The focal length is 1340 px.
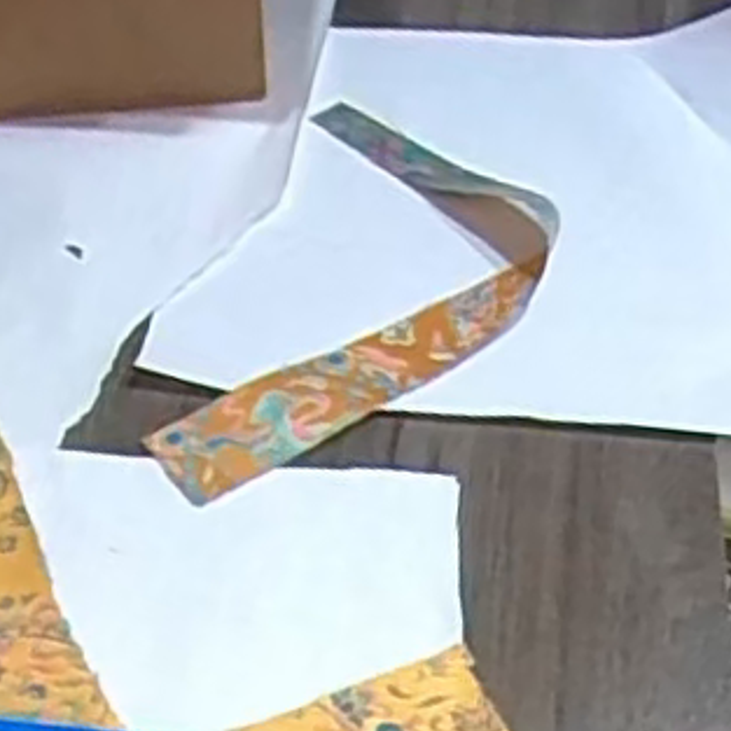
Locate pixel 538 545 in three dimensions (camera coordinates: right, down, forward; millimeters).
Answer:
(57, 59, 438)

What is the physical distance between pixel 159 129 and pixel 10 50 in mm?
71

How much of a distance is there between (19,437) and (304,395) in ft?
0.329

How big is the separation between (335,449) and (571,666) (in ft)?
0.385

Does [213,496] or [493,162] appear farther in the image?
[493,162]

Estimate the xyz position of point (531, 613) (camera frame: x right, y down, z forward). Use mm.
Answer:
(53, 79, 419)

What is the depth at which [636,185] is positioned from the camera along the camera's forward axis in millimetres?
560

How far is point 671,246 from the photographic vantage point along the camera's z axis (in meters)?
0.542

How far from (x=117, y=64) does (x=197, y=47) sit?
0.038 meters

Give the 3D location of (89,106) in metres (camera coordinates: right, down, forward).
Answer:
(-0.124, -0.116, 0.617)

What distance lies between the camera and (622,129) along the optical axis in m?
0.584

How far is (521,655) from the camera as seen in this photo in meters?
0.404

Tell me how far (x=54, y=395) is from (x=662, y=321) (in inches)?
9.06

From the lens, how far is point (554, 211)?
53.8 centimetres

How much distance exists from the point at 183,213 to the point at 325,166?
2.50 inches

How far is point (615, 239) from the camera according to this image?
0.535 m

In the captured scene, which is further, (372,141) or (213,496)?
(372,141)

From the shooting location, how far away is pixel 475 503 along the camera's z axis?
0.448 metres

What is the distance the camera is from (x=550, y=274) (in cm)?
51.8

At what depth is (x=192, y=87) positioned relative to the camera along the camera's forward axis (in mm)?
604
